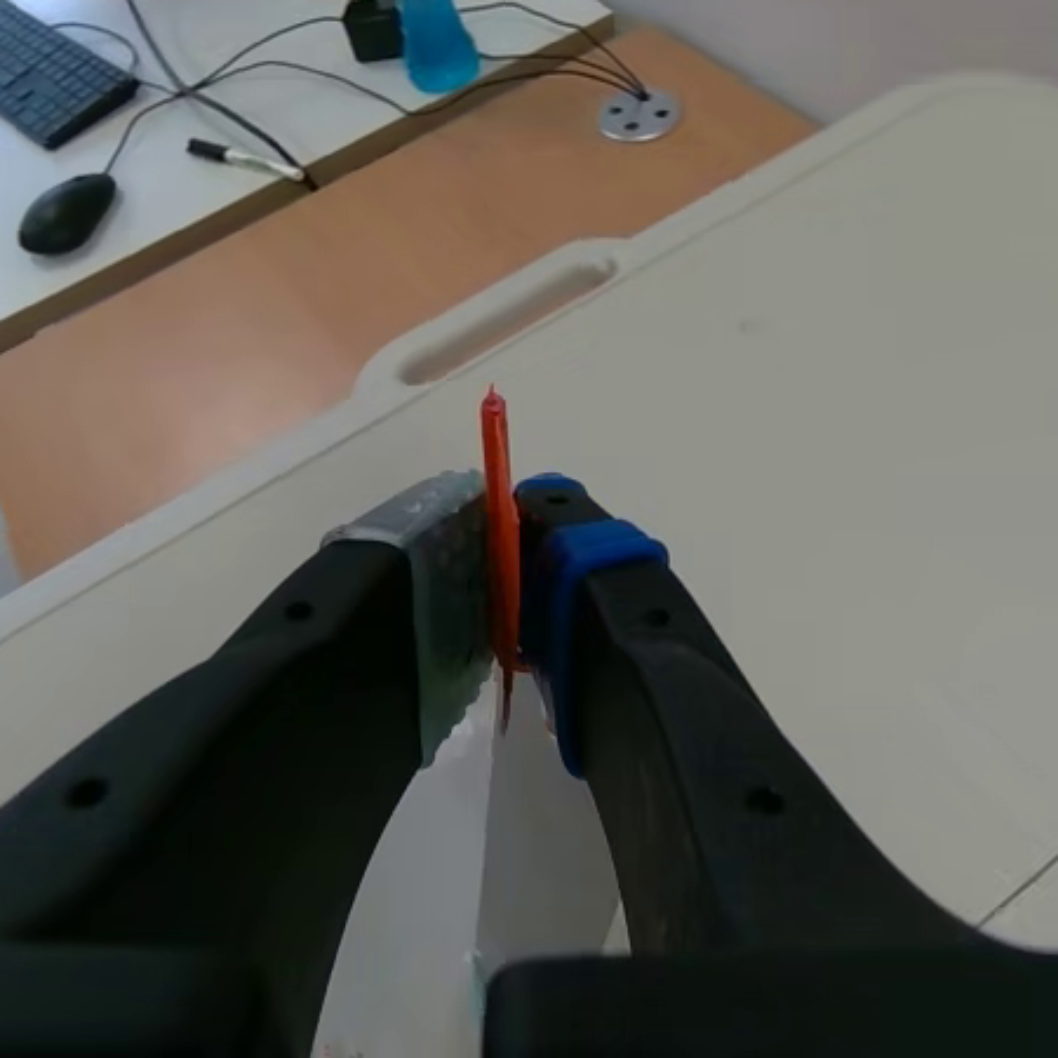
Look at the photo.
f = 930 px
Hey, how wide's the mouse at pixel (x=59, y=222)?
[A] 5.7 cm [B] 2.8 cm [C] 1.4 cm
A
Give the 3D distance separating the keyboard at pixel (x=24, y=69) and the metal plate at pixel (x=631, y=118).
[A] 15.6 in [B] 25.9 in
B
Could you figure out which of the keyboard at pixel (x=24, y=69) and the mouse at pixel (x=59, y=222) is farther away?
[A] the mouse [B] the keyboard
B
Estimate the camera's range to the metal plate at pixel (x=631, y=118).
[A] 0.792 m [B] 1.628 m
A
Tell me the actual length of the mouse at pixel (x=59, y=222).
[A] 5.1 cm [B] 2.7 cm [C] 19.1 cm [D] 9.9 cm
D
